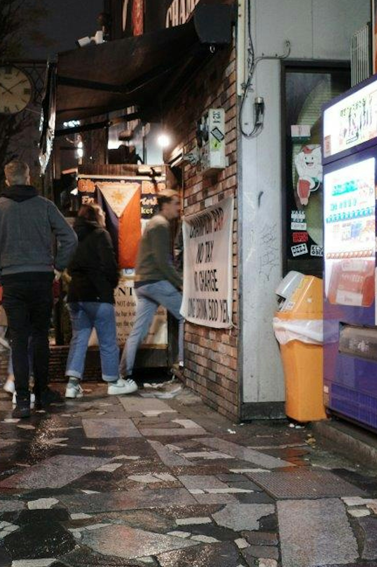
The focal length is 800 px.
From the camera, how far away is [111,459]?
581cm

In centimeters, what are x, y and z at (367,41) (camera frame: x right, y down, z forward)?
(147, -199, 667)

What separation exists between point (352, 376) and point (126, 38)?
454cm

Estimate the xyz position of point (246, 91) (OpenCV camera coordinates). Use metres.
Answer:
(0.52, -1.72, 7.25)

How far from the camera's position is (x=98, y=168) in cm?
1142

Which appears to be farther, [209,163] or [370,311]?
[209,163]

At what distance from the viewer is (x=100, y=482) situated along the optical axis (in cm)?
514

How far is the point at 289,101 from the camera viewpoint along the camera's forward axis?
7.38 m

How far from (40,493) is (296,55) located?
15.0ft

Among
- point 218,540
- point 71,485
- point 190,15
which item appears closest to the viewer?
point 218,540

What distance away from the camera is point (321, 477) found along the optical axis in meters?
5.27

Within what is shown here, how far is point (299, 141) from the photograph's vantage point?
7.36 metres

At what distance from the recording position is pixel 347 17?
7.40 m

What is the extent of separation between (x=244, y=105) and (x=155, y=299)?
3088 mm

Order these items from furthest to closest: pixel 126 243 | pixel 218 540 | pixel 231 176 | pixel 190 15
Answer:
1. pixel 126 243
2. pixel 190 15
3. pixel 231 176
4. pixel 218 540

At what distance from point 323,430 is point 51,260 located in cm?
308

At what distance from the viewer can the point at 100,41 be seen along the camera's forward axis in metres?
16.0

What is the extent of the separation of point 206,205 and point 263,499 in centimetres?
447

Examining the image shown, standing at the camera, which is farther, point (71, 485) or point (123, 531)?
point (71, 485)

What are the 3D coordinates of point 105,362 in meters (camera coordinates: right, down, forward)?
(-0.95, 0.91, 9.18)

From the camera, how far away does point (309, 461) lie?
5.75 metres

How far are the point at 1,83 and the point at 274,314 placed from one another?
36.2ft

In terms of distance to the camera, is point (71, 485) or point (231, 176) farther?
point (231, 176)
